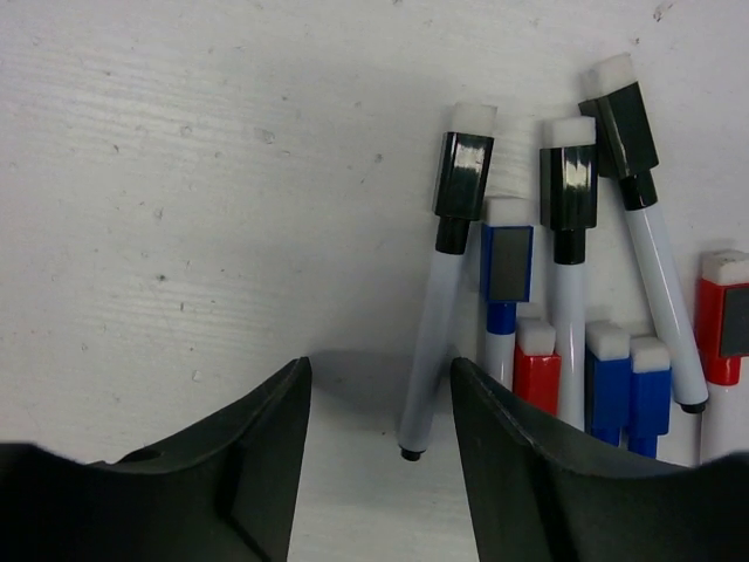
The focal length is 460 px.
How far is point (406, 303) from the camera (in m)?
0.147
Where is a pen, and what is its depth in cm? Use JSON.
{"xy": [466, 145], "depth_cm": 12.3}
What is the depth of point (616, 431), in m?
0.146
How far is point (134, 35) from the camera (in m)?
0.127
